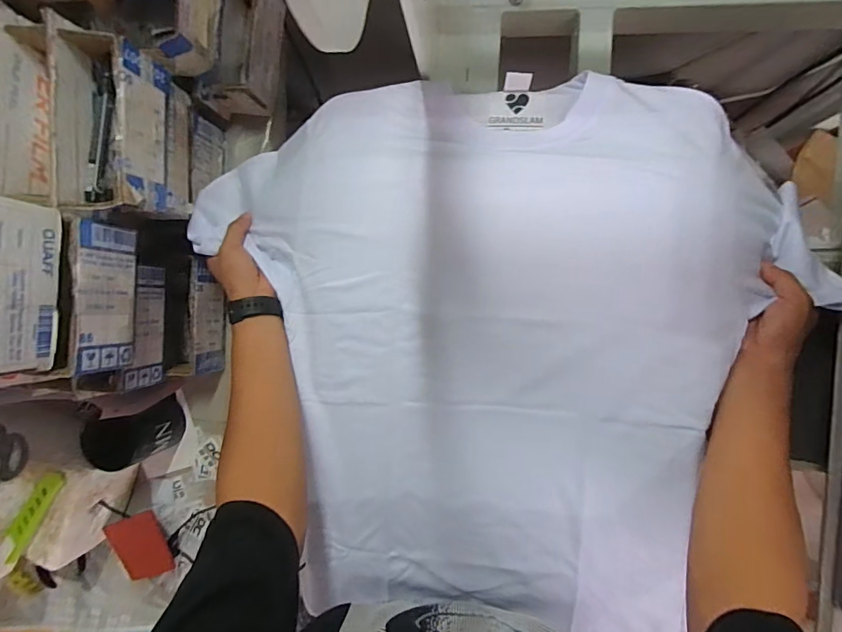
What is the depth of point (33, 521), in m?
0.55
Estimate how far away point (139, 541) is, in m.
0.64
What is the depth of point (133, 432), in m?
0.57
